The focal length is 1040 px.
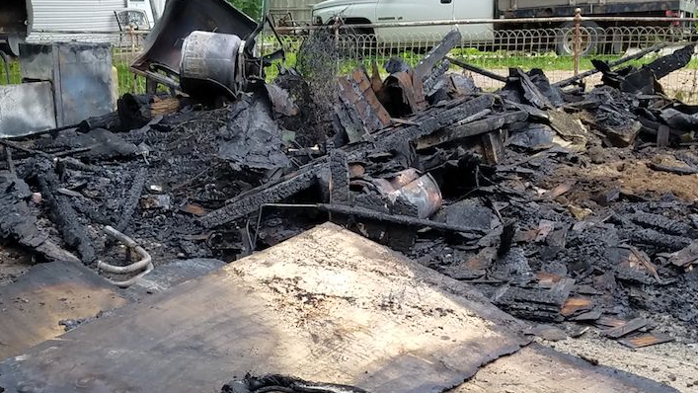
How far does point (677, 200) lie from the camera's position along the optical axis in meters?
8.19

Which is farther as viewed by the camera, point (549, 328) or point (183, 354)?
point (549, 328)

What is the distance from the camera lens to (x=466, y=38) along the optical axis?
19.6 meters

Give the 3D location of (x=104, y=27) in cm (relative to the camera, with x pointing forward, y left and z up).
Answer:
(2460, 581, 401)

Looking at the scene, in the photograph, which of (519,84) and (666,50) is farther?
(666,50)

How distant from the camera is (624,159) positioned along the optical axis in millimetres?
9806

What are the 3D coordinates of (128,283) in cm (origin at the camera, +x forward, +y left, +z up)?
(603, 129, -51)

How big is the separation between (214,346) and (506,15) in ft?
57.6

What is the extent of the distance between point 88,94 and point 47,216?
12.2 ft

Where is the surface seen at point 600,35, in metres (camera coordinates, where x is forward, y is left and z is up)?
(18.62, -4.39, 2.82)

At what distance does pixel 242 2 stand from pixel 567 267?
23.8m

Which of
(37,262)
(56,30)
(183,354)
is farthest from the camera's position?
(56,30)

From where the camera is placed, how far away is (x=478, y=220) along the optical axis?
7.48 m

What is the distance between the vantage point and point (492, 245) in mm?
7083

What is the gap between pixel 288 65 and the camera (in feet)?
41.1

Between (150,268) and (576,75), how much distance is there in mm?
7930

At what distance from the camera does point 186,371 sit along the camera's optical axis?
4236mm

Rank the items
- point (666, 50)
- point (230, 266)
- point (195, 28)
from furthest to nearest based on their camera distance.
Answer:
point (666, 50) → point (195, 28) → point (230, 266)

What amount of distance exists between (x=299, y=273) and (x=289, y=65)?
7489 mm

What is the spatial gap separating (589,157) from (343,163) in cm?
314

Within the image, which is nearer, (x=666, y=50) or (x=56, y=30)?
(x=666, y=50)

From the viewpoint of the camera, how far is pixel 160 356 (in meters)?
4.33

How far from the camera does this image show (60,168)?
8.39 m
